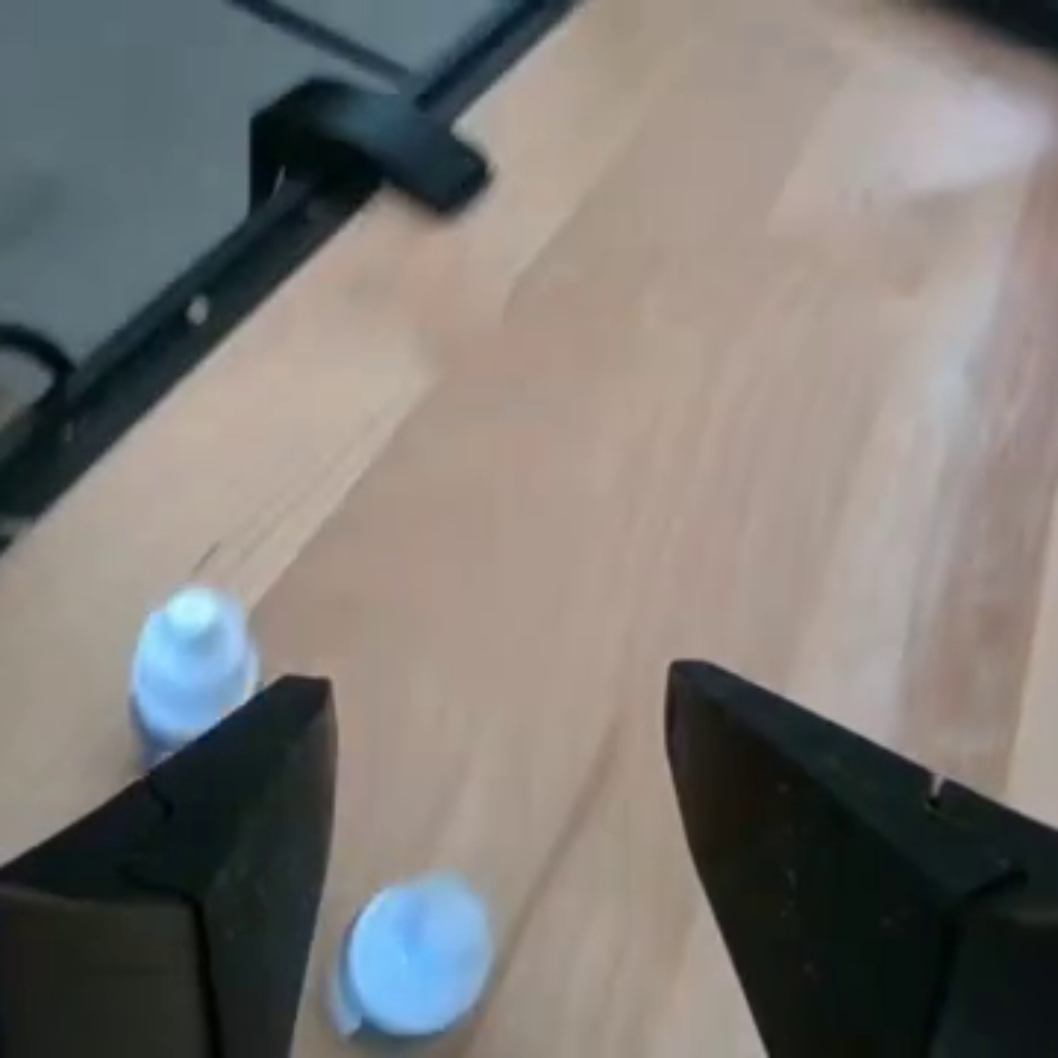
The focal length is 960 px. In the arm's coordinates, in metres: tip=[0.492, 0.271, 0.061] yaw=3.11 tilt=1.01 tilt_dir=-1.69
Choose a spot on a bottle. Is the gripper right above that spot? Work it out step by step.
Bottle: at (195, 656)
Going straight down, the gripper lands at: (425, 862)
Offset right in the image ~ -0.037 m
Offset up in the image ~ 0.011 m
Image right, in the arm's axes = (cos(yaw), sin(yaw)) = (cos(3.11), sin(3.11)) = (-1.000, 0.032)
Image up, in the arm's axes = (-sin(yaw), cos(yaw)) = (-0.032, -1.000)
Move = offset right * image right + offset up * image up = -0.037 * (-1.000, 0.032) + 0.011 * (-0.032, -1.000) = (0.037, -0.012) m
Goal = tip + move = (0.492, 0.271) + (0.037, -0.012) = (0.529, 0.259) m
Length of the move = sqrt(0.037**2 + (-0.012)**2) = 0.039 m
Lined up (within 0.02 m)? 0.039 >= 0.02, so no
